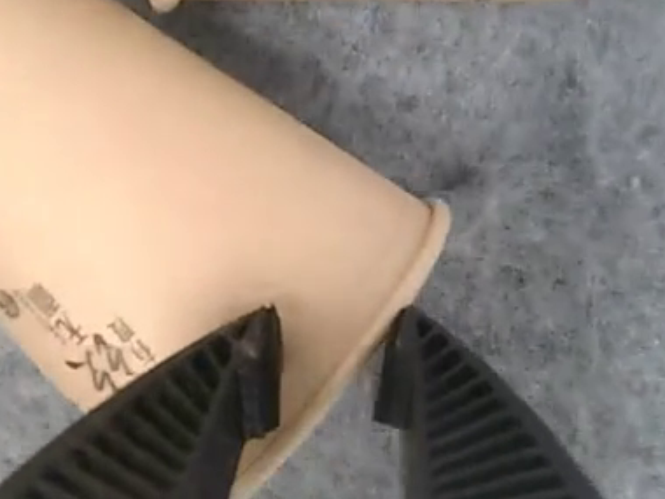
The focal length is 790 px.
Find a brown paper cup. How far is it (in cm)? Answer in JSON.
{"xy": [119, 196], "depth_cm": 12.8}
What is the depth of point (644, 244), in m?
0.199
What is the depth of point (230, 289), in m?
0.126
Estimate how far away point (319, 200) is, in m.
0.135
